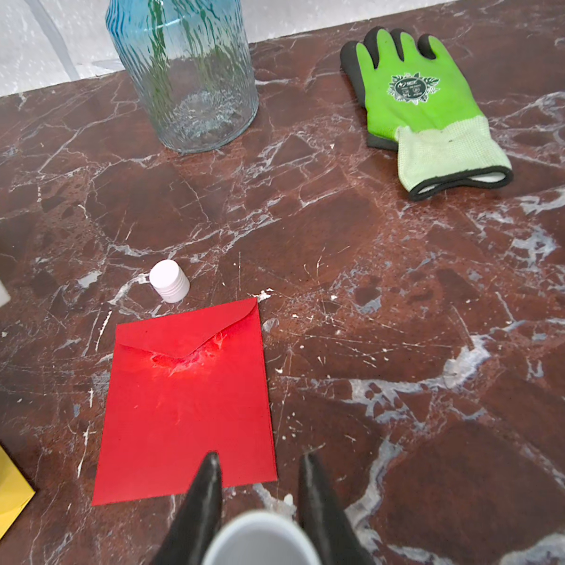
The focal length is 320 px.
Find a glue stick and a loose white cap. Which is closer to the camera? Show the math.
Glue stick: at (259, 538), depth ≈ 7.1 cm
Loose white cap: at (169, 280), depth ≈ 23.4 cm
Compare the depths: 7.1 < 23.4
Closer: glue stick
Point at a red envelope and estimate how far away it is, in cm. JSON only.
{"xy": [188, 406], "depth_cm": 20.2}
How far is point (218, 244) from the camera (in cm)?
27.2
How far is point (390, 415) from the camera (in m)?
0.181
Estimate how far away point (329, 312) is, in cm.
22.0
